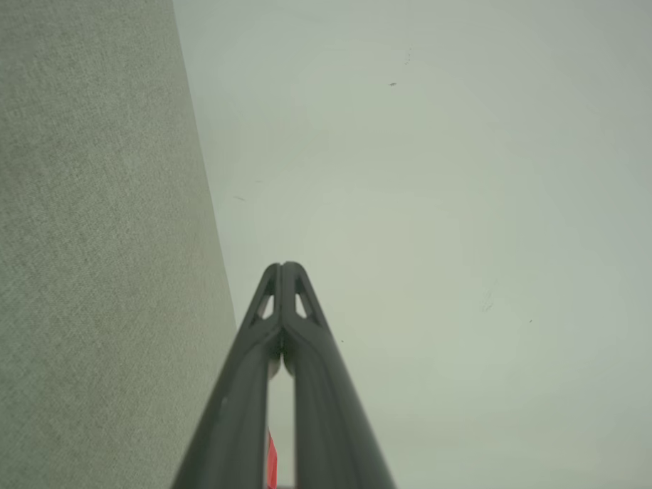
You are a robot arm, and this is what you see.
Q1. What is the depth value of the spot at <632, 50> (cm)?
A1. 50

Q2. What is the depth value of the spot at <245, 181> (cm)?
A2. 59

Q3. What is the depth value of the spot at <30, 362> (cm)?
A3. 15

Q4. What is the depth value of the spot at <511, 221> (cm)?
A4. 60

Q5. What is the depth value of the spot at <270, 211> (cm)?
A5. 61

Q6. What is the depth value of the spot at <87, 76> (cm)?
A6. 20

